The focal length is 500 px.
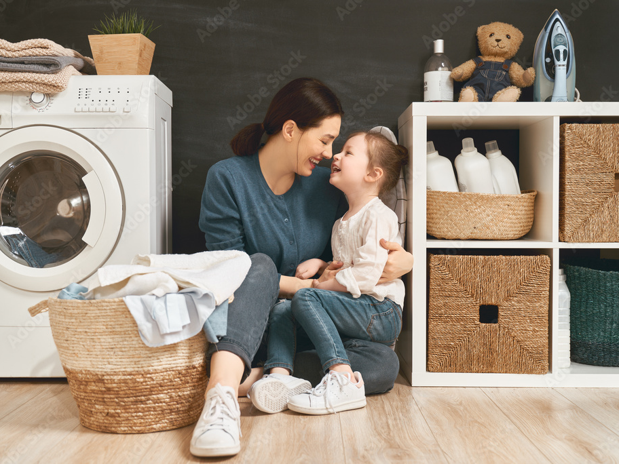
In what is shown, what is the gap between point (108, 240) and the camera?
1.50m

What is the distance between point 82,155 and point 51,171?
0.14 meters

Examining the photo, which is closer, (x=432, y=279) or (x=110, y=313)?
(x=110, y=313)

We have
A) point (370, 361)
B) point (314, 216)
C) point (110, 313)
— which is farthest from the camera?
point (314, 216)

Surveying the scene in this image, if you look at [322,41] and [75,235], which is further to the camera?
[322,41]

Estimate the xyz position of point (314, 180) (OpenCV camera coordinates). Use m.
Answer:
(0.02, -0.17, 1.68)

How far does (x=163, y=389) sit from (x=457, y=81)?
1.45m

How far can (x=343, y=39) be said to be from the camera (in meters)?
1.88

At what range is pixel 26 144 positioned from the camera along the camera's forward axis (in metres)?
1.50

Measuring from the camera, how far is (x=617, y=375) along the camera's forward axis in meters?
1.49

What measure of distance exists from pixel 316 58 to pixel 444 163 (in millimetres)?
657

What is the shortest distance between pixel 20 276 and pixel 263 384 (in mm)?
825

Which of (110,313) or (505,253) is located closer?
(110,313)

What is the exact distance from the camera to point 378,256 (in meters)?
1.39

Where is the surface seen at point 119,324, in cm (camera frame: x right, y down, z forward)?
(-41, 20, 109)

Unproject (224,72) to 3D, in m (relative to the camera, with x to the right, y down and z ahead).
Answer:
(-0.32, -0.59, 1.88)

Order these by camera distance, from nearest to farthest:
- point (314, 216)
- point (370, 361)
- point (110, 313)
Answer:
point (110, 313) < point (370, 361) < point (314, 216)

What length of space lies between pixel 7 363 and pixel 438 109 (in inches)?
59.5

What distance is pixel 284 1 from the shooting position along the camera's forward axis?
187 centimetres

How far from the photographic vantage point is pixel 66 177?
155 cm

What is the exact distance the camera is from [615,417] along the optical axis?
1241mm

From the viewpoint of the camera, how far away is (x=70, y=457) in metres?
1.02

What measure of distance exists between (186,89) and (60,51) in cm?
45
